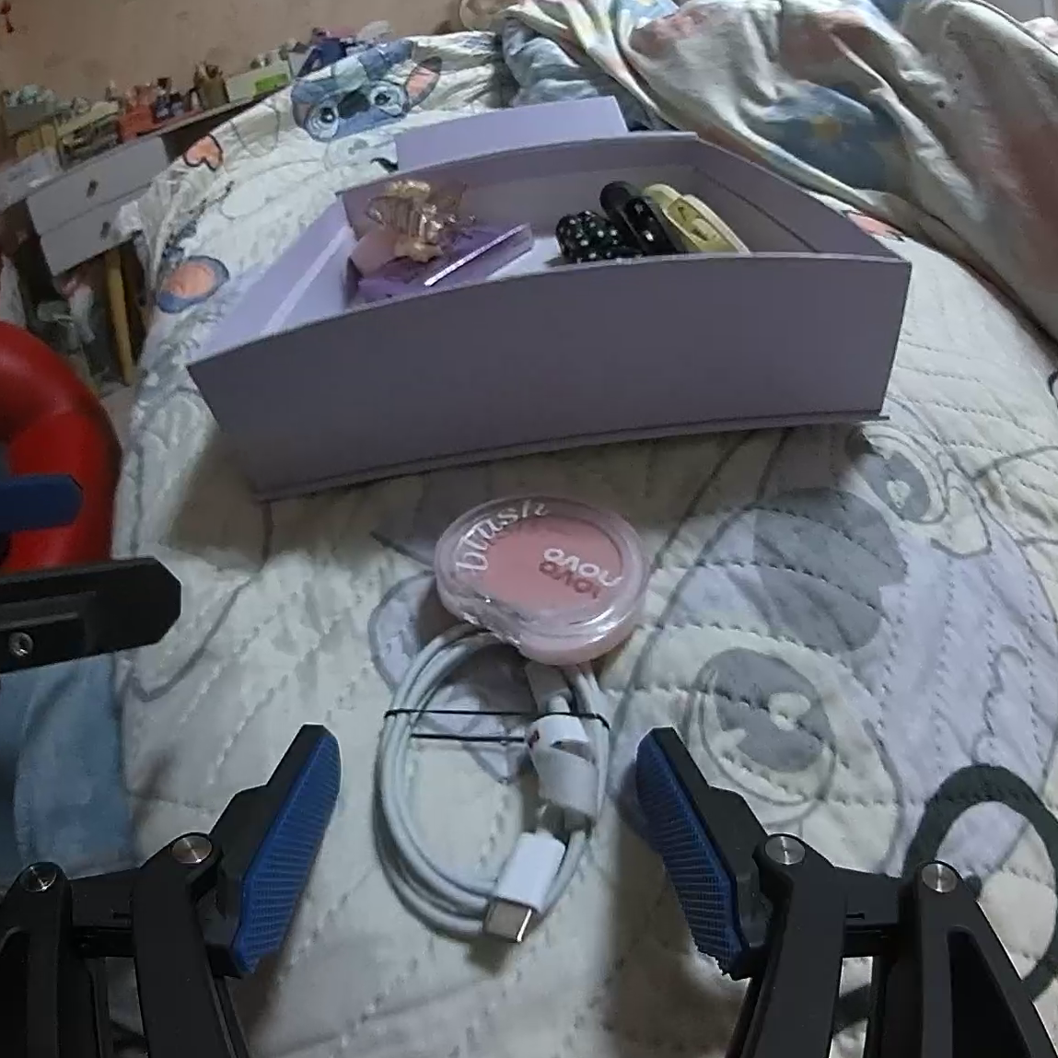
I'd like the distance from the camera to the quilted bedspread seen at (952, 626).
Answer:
I'd estimate 4.8 inches.
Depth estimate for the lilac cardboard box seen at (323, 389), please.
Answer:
It's about 6.1 inches away.
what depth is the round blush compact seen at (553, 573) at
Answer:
About 5.5 inches.
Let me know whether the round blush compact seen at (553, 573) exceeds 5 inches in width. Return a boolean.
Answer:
False
